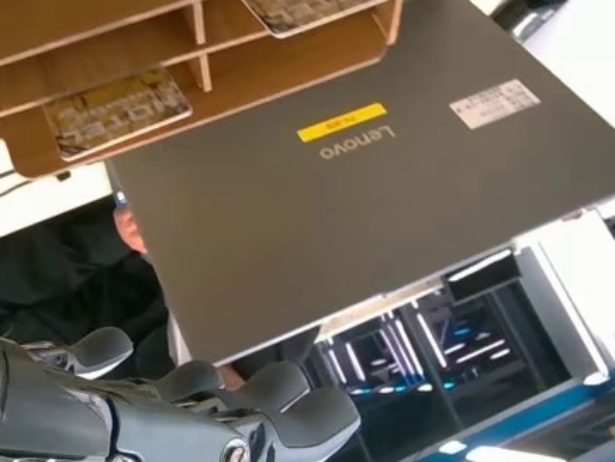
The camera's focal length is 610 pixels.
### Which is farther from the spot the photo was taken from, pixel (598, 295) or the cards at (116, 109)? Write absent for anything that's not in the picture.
pixel (598, 295)

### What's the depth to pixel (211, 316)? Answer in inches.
about 15.1 in

